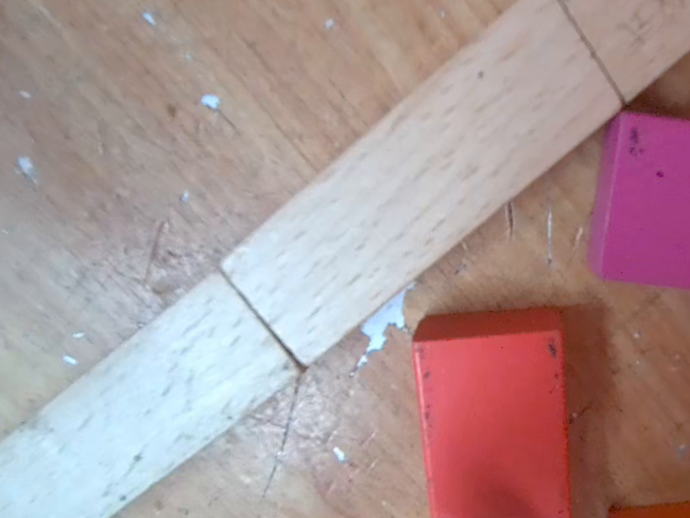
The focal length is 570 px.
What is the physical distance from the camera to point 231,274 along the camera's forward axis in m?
0.116

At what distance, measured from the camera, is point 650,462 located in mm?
114

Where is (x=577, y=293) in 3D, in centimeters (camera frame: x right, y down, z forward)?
(4.9, 0.7, 11.2)

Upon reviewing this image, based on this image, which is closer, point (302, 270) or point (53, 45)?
point (302, 270)

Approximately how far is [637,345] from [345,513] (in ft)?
0.255

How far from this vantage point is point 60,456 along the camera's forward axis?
0.133m

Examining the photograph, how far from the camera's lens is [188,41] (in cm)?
12.5

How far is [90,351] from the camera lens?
0.474 feet

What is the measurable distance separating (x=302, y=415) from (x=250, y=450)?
15 mm

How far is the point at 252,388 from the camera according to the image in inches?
4.72

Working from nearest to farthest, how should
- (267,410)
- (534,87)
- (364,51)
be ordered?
1. (534,87)
2. (364,51)
3. (267,410)

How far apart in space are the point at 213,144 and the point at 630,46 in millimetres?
83

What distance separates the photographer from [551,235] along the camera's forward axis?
0.112 metres

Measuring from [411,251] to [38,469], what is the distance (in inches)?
3.45

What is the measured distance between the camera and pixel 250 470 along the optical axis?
0.141 metres

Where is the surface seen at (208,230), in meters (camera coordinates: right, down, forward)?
(-0.026, -0.005, 0.132)

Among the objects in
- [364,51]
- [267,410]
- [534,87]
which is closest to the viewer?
[534,87]

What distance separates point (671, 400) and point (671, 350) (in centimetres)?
1.1

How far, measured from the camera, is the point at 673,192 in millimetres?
90

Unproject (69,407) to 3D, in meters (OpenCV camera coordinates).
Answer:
(-0.051, 0.028, 0.130)

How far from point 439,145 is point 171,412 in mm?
73

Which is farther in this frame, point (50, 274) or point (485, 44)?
point (50, 274)

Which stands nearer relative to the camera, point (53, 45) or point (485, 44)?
point (485, 44)
